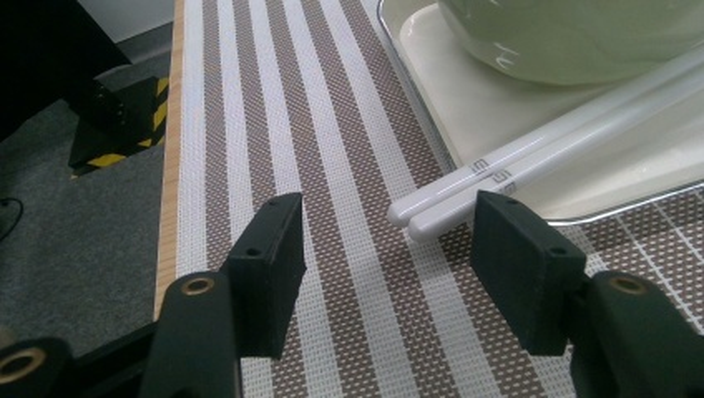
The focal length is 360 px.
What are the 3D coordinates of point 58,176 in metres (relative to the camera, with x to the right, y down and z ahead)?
(-0.955, -0.073, 1.161)

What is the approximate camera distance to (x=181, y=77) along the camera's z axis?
0.219 metres

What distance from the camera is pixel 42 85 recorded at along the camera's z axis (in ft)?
3.408

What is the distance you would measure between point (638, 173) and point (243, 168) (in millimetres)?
156

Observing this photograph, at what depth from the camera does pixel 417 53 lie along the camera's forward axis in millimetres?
175

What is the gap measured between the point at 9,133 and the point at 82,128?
0.605ft

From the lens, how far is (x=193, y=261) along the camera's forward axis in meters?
0.149

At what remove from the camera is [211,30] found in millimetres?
237

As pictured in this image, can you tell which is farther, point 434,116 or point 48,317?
point 48,317

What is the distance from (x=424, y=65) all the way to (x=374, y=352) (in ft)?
0.419

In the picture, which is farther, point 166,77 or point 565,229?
point 166,77

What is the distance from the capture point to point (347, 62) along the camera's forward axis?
0.189 metres

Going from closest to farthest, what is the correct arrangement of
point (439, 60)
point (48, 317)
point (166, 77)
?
point (439, 60) → point (48, 317) → point (166, 77)

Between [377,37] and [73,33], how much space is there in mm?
1226

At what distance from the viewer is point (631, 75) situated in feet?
0.412

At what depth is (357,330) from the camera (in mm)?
120

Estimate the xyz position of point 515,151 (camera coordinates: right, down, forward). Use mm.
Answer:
(53, -15, 116)

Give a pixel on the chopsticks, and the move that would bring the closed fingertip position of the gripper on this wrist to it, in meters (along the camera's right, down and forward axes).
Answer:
(532,153), offset (0.051, -0.023, 0.007)
